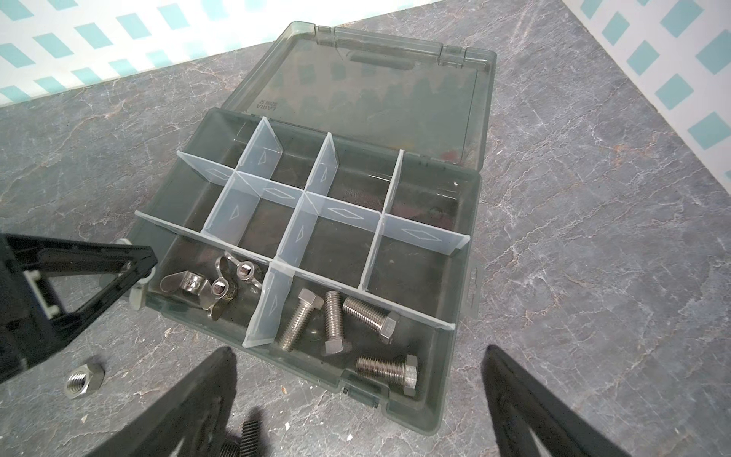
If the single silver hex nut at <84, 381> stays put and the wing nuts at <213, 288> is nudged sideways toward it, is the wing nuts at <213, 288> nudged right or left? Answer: left
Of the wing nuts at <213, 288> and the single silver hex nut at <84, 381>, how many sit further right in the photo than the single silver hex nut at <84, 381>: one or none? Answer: one
